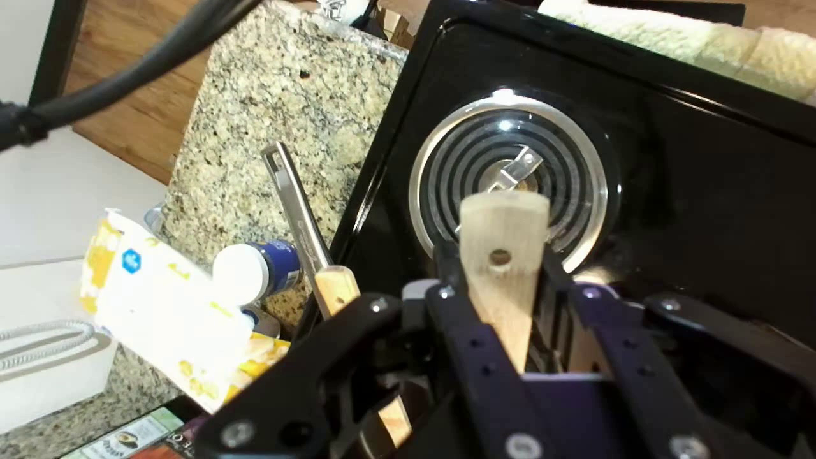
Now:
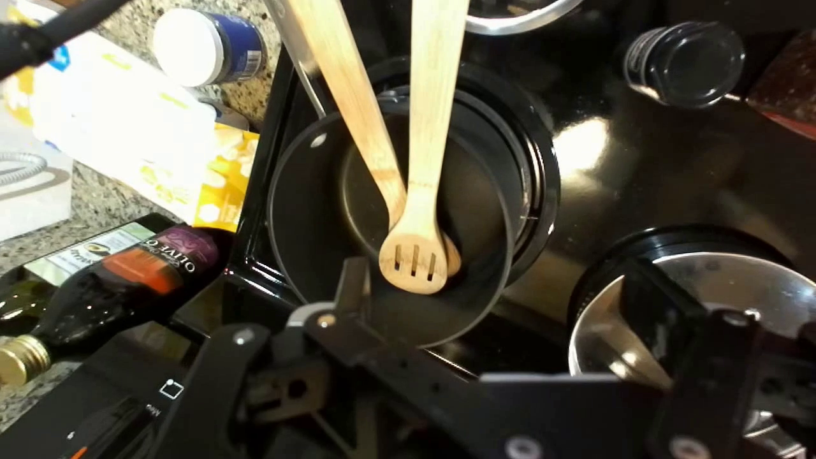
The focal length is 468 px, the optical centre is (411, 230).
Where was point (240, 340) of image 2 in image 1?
on the gripper
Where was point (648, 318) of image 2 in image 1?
on the gripper
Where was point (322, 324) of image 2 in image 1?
on the gripper
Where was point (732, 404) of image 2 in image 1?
on the gripper
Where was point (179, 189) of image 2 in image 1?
[210, 385]
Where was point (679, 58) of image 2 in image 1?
hidden
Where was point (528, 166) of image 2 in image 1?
hidden
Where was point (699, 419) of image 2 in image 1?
on the gripper
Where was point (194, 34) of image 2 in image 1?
[247, 265]
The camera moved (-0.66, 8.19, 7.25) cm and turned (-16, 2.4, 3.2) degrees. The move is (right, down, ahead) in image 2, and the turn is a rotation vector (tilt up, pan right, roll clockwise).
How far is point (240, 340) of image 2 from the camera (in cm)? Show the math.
Match in image 1: it moves with the camera, so can't triangulate
Estimated depth ≈ 10.4 cm
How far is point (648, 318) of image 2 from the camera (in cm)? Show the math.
Match in image 1: it moves with the camera, so can't triangulate
Estimated depth ≈ 14.4 cm
